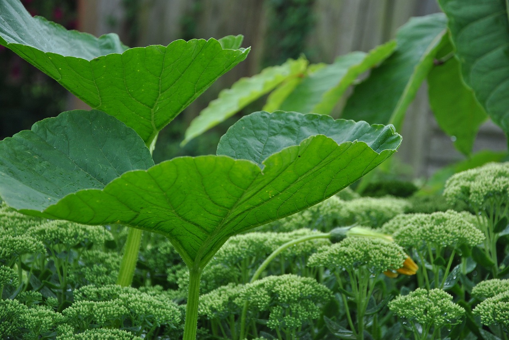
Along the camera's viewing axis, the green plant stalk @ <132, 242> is 55.4 cm out.
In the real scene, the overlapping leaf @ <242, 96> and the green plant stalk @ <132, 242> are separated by 43.5 cm, point to point.
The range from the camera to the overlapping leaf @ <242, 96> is 95.5 cm.
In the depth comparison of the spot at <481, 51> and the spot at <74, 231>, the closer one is the spot at <74, 231>.
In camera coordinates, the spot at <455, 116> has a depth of 98.7 cm.
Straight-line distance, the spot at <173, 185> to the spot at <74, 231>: 16.4 cm.
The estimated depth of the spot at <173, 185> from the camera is 44.0 cm.
